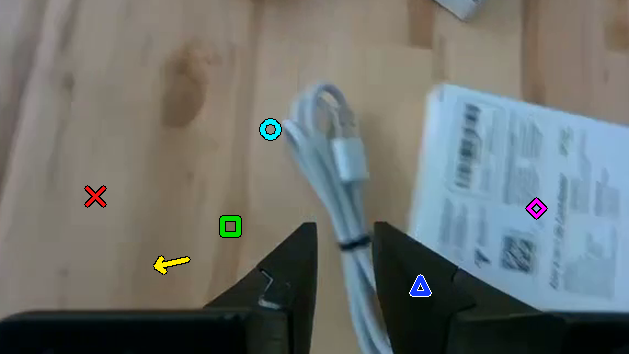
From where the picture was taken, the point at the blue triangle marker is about 2.8 inches away.
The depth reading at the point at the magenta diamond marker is 5.7 inches.
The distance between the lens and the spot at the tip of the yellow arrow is 5.7 inches.
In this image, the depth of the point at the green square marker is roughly 5.9 inches.
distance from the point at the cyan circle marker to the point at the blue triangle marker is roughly 4.1 inches
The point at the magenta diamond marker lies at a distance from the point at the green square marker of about 5.0 inches.
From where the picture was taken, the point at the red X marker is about 5.8 inches away.
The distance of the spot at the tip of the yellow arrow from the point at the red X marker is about 1.5 inches.
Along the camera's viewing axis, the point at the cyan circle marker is 6.2 inches out.
